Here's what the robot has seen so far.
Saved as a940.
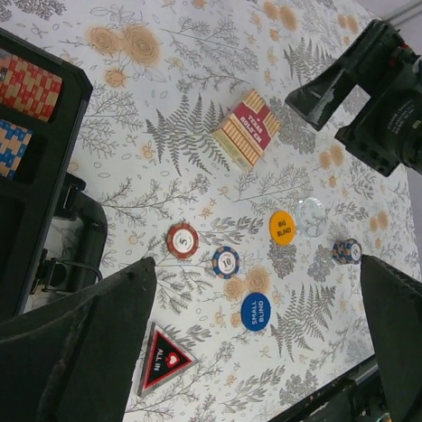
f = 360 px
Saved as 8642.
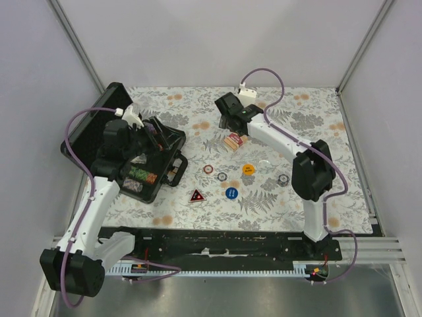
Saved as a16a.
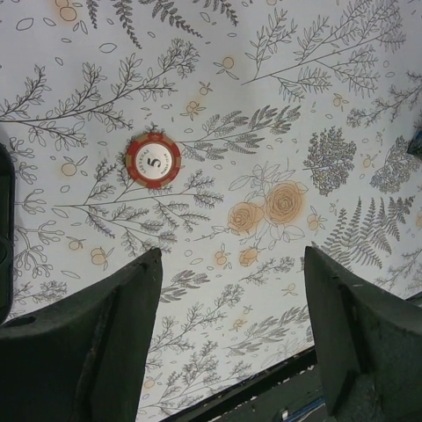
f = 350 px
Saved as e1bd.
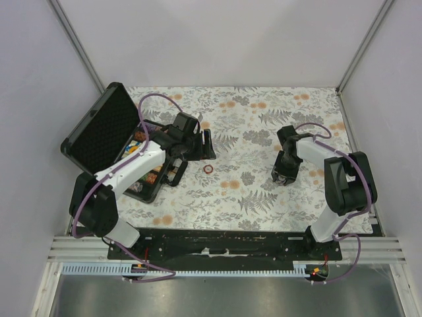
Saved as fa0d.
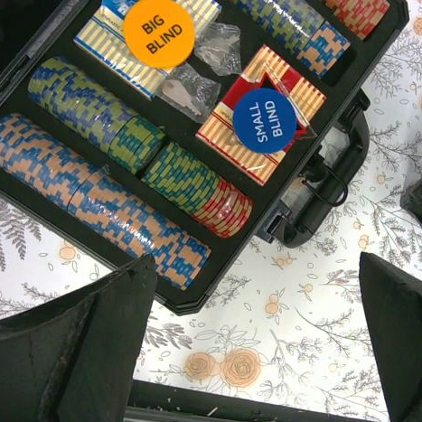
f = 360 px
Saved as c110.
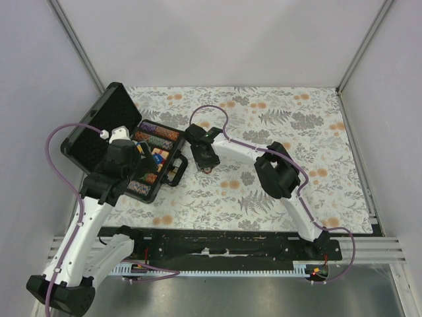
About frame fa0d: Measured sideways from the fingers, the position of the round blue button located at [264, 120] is 6 millimetres to the right.
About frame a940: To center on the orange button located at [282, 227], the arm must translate right.
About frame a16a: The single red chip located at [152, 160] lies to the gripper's left.
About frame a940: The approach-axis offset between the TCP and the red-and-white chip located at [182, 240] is 156 millimetres.
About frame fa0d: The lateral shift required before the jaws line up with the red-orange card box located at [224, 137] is 25 millimetres to the left.
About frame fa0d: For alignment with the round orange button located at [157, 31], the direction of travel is left.
